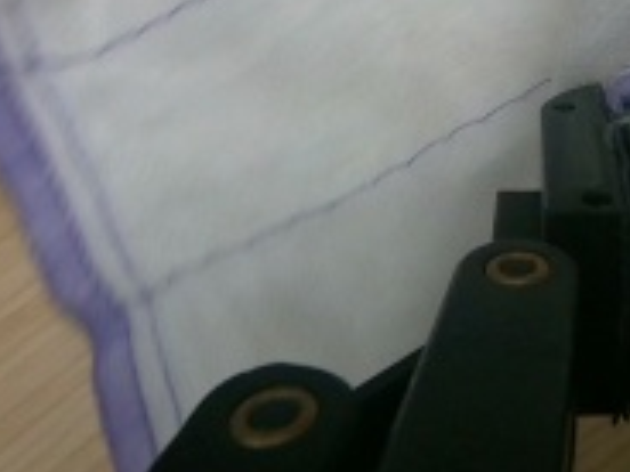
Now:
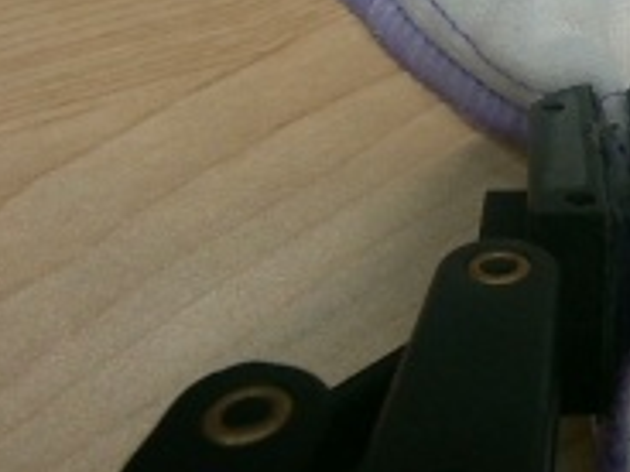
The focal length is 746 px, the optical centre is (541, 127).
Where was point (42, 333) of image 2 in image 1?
out of view
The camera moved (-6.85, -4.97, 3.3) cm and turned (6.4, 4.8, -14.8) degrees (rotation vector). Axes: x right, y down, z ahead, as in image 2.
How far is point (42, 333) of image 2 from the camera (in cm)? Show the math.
Same point in image 1: out of view, so can't triangulate
Depth by eye ≈ 9.7 cm
